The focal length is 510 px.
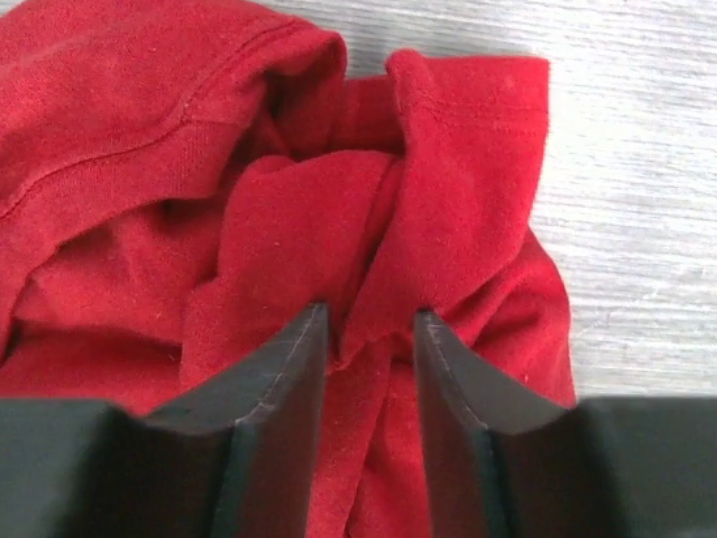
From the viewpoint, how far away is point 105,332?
16.4 centimetres

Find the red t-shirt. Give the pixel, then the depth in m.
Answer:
[154, 145], 0.136 m

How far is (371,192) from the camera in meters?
0.14

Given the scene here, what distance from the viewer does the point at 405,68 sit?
14.2 centimetres

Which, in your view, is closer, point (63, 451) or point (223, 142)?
point (63, 451)

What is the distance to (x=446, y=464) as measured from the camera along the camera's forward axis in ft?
0.25

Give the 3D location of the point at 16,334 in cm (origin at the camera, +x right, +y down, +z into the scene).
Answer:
(-11.2, 2.2, 17.1)

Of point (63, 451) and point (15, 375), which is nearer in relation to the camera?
point (63, 451)

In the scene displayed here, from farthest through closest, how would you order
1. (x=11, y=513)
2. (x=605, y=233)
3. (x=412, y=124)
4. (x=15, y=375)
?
(x=605, y=233), (x=15, y=375), (x=412, y=124), (x=11, y=513)

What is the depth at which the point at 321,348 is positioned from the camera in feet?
0.41

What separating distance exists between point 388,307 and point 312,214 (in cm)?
3.2

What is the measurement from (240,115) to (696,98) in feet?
0.55

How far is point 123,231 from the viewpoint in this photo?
0.14 m

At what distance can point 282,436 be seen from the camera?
0.253 ft

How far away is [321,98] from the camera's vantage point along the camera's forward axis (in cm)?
16.4

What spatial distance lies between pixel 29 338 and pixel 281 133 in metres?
0.11

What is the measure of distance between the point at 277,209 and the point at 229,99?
3.1cm

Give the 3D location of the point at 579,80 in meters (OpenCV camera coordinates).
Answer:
(0.081, -0.069, 0.183)
